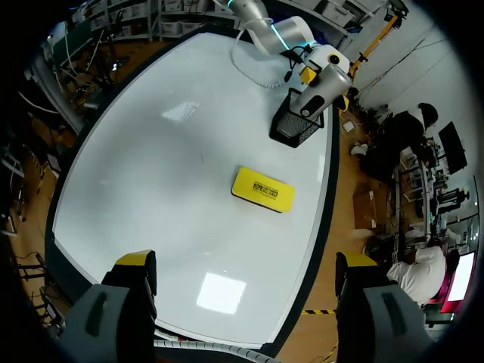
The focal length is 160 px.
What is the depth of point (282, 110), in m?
0.28
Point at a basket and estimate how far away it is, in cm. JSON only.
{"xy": [291, 128], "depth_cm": 28.8}
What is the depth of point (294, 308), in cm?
25.1
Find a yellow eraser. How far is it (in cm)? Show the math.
Location: (252, 187)
Edges: (235, 179), (292, 201)
Size in the image = √((292 − 235)² + (201 − 179)²) = 61 px
Physical size ≈ 10.9 cm
Distance from the camera = focal length × physical size ÷ size in the image = 160 × 10.9 ÷ 61 = 28.6 cm
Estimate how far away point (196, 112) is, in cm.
31.0
